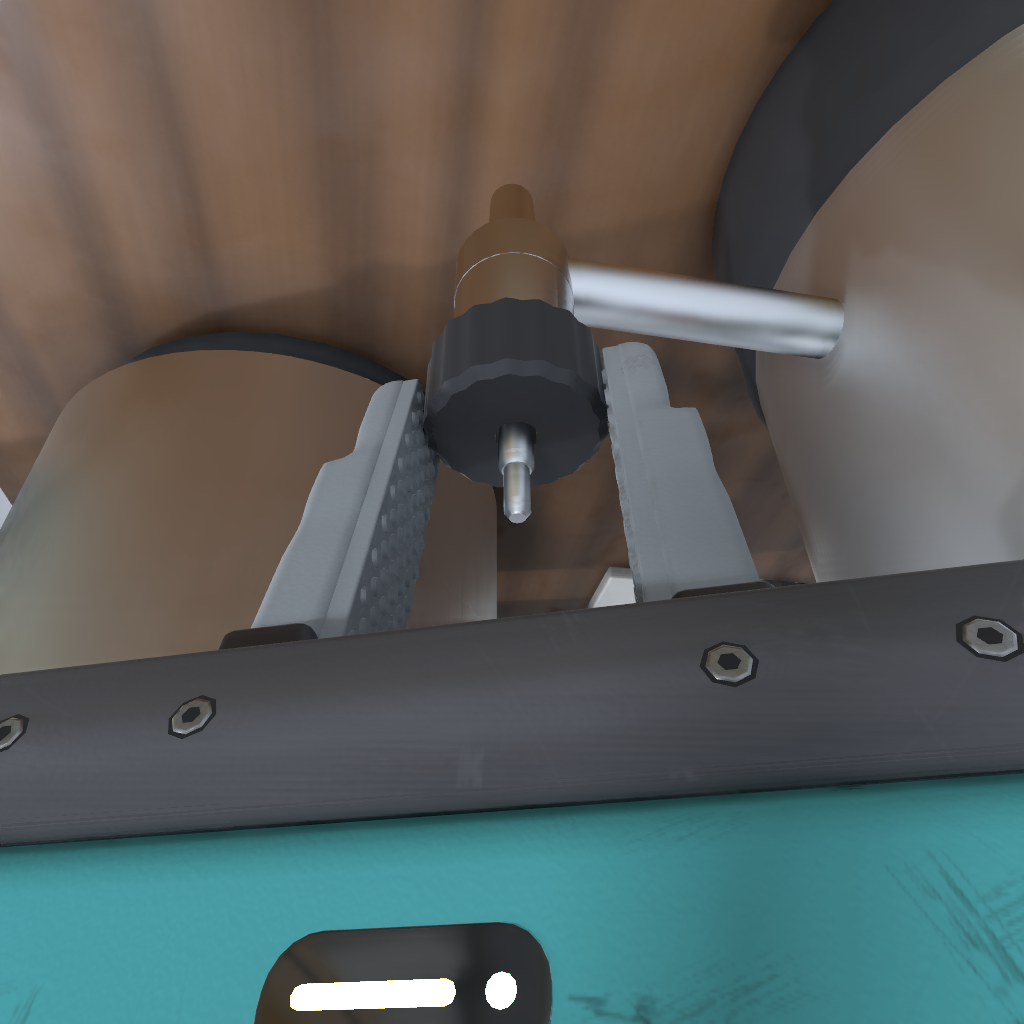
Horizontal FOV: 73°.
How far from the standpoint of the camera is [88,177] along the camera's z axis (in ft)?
0.824

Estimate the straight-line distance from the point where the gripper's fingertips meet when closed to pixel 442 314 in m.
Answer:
0.167

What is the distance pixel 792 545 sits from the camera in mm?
457

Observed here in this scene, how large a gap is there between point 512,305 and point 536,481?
0.127 ft

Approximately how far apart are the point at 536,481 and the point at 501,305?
0.039 metres

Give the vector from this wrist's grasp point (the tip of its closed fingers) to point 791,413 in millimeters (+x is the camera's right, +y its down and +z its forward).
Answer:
(82, -5, 53)

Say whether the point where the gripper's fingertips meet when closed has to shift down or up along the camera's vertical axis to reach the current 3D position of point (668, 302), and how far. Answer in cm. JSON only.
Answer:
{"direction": "up", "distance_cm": 2.8}

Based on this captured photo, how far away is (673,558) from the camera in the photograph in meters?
0.088

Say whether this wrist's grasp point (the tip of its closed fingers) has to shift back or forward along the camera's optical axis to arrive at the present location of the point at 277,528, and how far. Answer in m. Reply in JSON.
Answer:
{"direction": "forward", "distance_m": 0.091}

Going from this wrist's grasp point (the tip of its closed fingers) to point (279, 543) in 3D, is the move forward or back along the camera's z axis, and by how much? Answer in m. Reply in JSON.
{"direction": "forward", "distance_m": 0.088}

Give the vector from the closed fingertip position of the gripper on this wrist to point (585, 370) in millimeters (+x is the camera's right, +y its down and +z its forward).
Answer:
(13, -4, -17)

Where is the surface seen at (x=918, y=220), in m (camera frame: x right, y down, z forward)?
(0.095, -0.068, 0.161)

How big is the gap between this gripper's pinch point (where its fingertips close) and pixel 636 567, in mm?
67

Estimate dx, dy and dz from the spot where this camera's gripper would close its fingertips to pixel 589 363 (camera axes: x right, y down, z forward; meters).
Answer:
(0.014, -0.006, -0.014)

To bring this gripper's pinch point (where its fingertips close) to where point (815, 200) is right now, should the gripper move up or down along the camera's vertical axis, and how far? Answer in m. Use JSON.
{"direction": "up", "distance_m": 0.065}

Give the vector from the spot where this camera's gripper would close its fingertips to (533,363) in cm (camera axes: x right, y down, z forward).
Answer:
(0.3, -0.4, -2.3)

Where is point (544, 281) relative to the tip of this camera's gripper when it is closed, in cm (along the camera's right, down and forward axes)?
(0.6, -2.7, 0.1)

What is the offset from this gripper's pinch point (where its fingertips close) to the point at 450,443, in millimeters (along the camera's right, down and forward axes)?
(-14, 10, -8)

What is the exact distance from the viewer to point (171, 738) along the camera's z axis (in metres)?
0.065

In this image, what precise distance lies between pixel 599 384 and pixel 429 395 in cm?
3.4
